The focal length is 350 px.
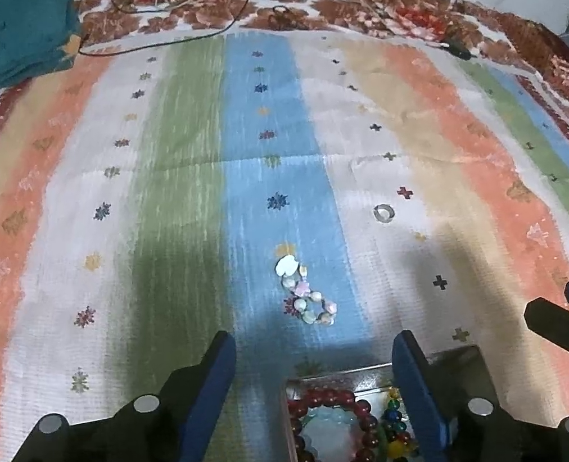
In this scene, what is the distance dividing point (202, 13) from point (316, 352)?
0.75 meters

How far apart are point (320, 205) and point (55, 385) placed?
30.4 centimetres

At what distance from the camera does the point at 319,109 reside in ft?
1.52

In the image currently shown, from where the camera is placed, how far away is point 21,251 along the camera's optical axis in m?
0.29

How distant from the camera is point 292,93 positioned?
48.6cm

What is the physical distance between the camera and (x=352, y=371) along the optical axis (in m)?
0.20

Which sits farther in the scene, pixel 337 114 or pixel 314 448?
pixel 337 114

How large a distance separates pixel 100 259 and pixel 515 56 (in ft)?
3.59

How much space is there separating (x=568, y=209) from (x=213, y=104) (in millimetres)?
561

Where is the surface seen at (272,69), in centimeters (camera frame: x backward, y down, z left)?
(-52.8, -26.6, 2.4)

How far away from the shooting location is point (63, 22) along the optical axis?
57.3 centimetres

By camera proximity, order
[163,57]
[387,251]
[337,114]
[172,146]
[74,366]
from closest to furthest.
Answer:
[74,366] < [387,251] < [172,146] < [337,114] < [163,57]

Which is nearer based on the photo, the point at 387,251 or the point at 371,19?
the point at 387,251

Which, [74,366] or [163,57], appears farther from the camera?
[163,57]

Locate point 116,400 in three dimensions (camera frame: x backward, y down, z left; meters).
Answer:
(-0.218, 0.125, 0.131)

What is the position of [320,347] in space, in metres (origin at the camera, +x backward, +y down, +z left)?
(-0.266, 0.093, -0.028)

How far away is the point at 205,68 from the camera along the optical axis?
20.43 inches

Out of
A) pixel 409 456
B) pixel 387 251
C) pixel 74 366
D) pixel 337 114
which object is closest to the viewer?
pixel 409 456

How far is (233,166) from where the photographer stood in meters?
0.38

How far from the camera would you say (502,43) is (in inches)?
29.63

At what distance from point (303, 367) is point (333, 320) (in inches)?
1.92

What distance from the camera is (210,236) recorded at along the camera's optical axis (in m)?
0.32

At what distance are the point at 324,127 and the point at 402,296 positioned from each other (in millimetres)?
247
